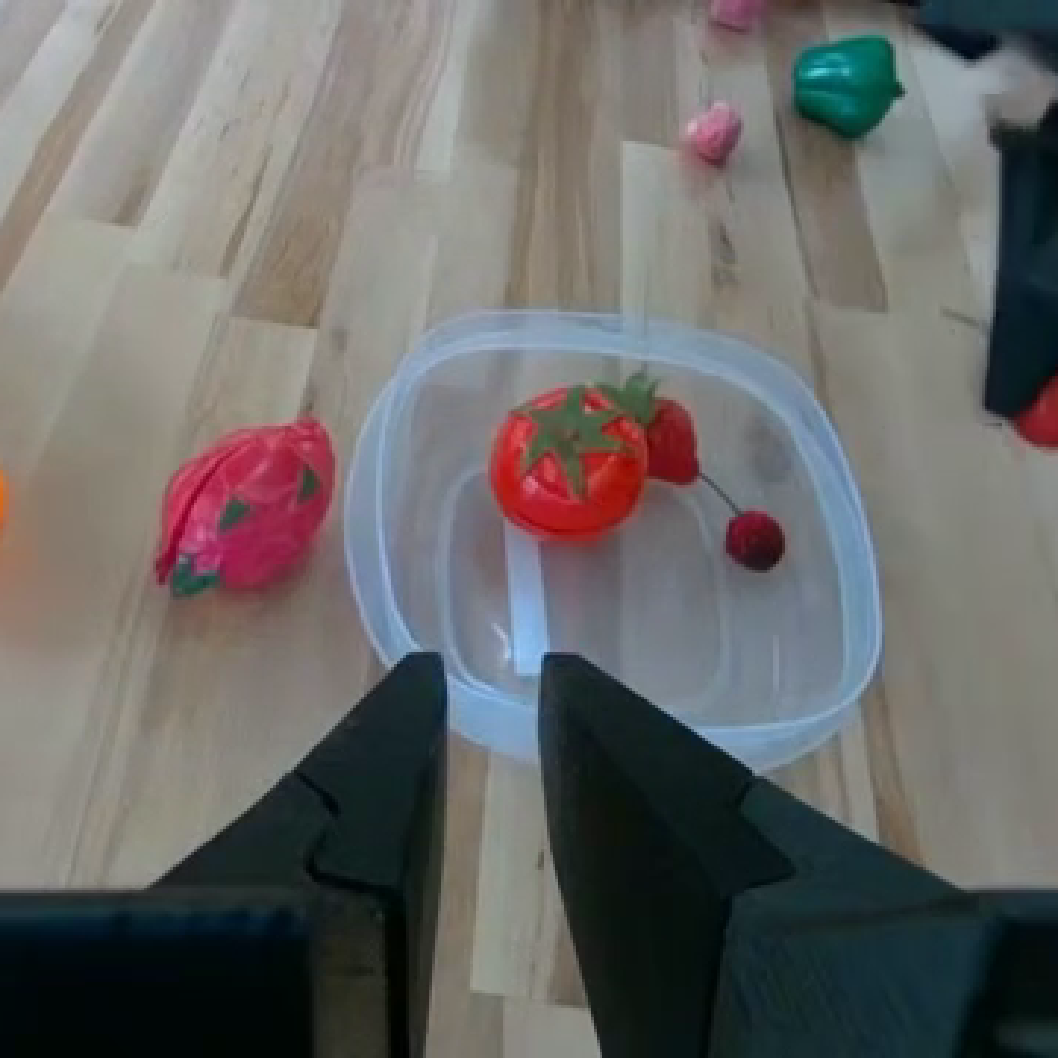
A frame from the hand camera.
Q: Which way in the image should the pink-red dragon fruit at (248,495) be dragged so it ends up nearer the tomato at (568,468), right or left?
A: Right
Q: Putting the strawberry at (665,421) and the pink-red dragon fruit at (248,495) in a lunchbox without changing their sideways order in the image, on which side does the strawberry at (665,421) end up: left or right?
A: Right
